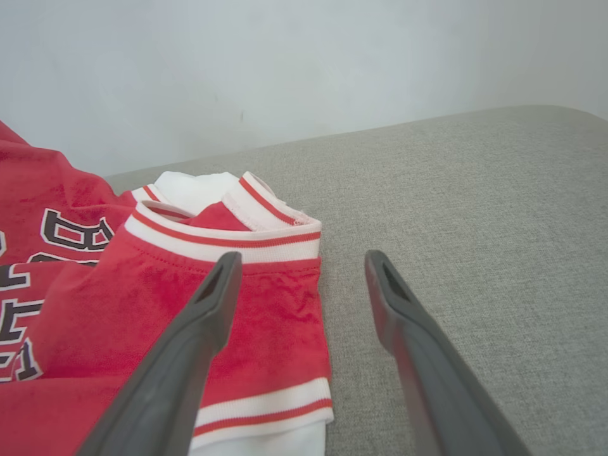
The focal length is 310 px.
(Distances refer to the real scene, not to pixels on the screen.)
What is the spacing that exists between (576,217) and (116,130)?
61.1 centimetres

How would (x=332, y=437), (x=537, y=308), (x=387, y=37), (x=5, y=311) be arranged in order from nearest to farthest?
(x=332, y=437), (x=537, y=308), (x=5, y=311), (x=387, y=37)

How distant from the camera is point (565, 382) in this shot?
122 millimetres

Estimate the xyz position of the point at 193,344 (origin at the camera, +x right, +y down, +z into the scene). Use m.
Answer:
(-0.026, 0.027, 0.073)

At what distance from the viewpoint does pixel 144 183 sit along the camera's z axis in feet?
1.12

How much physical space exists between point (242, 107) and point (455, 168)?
363 millimetres

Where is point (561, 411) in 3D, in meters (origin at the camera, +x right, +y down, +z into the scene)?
(0.102, 0.073, 0.115)

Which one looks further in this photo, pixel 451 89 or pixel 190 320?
pixel 451 89

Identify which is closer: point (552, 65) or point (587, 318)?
point (587, 318)

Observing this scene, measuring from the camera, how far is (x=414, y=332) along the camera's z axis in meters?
0.07

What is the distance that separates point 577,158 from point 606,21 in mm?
364

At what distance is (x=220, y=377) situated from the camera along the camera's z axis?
0.462 ft

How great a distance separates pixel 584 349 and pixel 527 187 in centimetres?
12.8

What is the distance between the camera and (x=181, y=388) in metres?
0.06

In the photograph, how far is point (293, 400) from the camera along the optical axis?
13.0 centimetres

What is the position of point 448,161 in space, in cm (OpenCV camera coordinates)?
(12.5, -5.8, 26.3)

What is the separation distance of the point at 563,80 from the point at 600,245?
44.5 cm

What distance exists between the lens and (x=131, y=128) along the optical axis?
520 mm

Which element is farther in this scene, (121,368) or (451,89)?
(451,89)

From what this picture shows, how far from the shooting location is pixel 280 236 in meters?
0.14

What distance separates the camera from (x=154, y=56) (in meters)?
0.46

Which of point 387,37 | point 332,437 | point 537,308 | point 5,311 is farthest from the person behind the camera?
point 387,37

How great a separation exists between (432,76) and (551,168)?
29.6 centimetres
